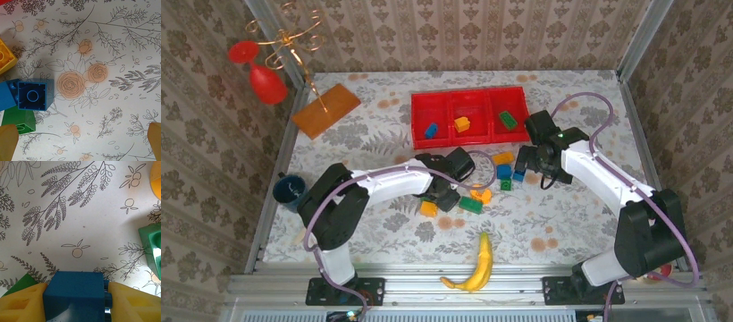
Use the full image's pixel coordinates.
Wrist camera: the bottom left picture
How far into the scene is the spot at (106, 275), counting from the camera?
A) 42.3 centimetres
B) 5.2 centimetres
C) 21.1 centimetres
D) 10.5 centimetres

D) 10.5 centimetres

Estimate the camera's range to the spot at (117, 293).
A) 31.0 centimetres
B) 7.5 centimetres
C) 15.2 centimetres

B) 7.5 centimetres

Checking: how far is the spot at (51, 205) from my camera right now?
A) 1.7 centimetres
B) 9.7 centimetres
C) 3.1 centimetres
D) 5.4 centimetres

B) 9.7 centimetres

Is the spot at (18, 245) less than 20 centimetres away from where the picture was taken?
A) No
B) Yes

B) Yes

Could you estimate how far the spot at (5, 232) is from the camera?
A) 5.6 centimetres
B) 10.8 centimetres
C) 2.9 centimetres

B) 10.8 centimetres

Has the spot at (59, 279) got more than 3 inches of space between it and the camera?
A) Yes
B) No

A) Yes

